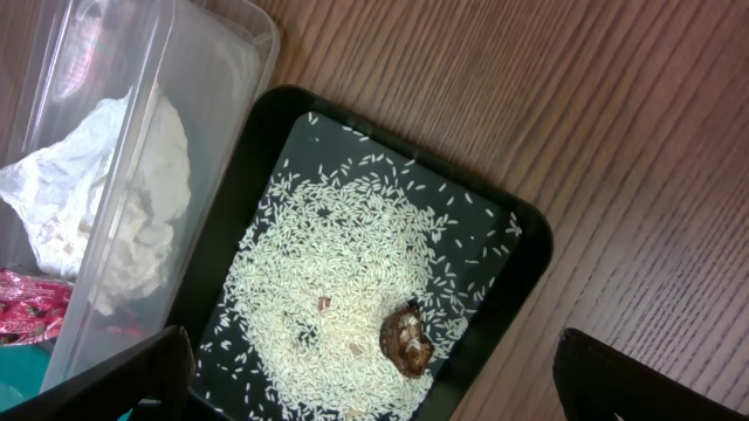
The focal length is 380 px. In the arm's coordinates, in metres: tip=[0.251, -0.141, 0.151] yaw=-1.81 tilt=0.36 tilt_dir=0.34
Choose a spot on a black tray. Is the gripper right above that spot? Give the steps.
Black tray: at (287, 103)
Going straight down, the gripper lands at: (420, 232)
Offset right in the image: about -0.085 m
Offset up in the image: about 0.081 m
Image right, in the arm's axes = (cos(yaw), sin(yaw)) = (cos(-1.81), sin(-1.81)) = (-0.237, -0.972)
Image up, in the arm's axes = (-sin(yaw), cos(yaw)) = (0.972, -0.237)
Move = offset right * image right + offset up * image up = -0.085 * (-0.237, -0.972) + 0.081 * (0.972, -0.237) = (0.099, 0.063) m
New position = tip + move = (0.251, -0.141) + (0.099, 0.063) = (0.350, -0.078) m
Length of the move = sqrt(0.099^2 + 0.063^2) = 0.117 m
Lined up (within 0.02 m)? 0.117 >= 0.02, so no
